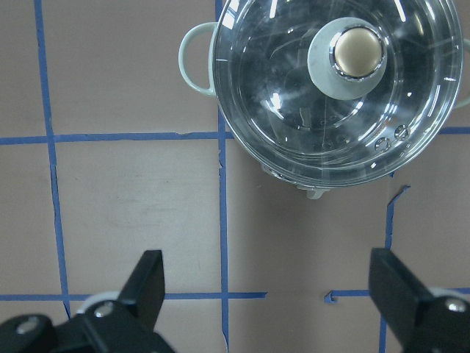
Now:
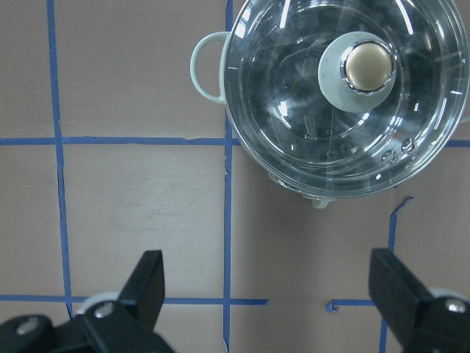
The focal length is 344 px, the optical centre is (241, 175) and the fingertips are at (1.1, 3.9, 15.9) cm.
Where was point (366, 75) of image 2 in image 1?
[356, 61]
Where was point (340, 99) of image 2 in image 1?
[330, 87]
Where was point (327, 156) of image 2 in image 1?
[322, 146]
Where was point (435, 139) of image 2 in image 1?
[429, 126]
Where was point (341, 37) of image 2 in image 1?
[329, 24]
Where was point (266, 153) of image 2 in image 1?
[259, 145]
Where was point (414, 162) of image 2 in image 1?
[408, 150]
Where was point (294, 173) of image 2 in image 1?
[289, 164]
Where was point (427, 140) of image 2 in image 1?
[421, 126]
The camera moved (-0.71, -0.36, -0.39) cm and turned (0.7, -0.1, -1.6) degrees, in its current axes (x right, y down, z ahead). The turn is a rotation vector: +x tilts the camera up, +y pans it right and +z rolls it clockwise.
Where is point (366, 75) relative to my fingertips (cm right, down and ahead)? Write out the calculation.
In image 1: (356, 61)
Lens distortion: small
Without the rotation = (356, 61) rotated by (-0.7, 0.1, 1.6) degrees = (359, 69)
Shift in x = 359 - 366 = -7 px, too small to triangulate
Estimated depth ≈ 27.5 cm
Right of the camera = (x - centre x) * depth / focal length = (366 - 241) * 27.5 / 344 = 10.0 cm
Down from the camera = (y - centre y) * depth / focal length = (75 - 175) * 27.5 / 344 = -8.0 cm
Offset = (right, down, depth) - fingertips = (10.0, -8.0, 27.5) - (1.1, 3.9, 15.9) = (8.9, -11.9, 11.6) cm
Would the fingertips close on that exact spot? no
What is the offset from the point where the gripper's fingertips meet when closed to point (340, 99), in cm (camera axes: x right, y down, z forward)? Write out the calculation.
In image 1: (330, 87)
Lens distortion: small
Without the rotation = (330, 87) rotated by (-0.7, 0.1, 1.6) degrees = (333, 94)
Shift in x = 333 - 340 = -7 px, too small to triangulate
Estimated depth ≈ 29.7 cm
Right of the camera = (x - centre x) * depth / focal length = (340 - 241) * 29.7 / 344 = 8.5 cm
Down from the camera = (y - centre y) * depth / focal length = (99 - 175) * 29.7 / 344 = -6.6 cm
Offset = (right, down, depth) - fingertips = (8.5, -6.6, 29.7) - (1.1, 3.9, 15.9) = (7.4, -10.5, 13.8) cm
Would the fingertips close on that exact spot? no
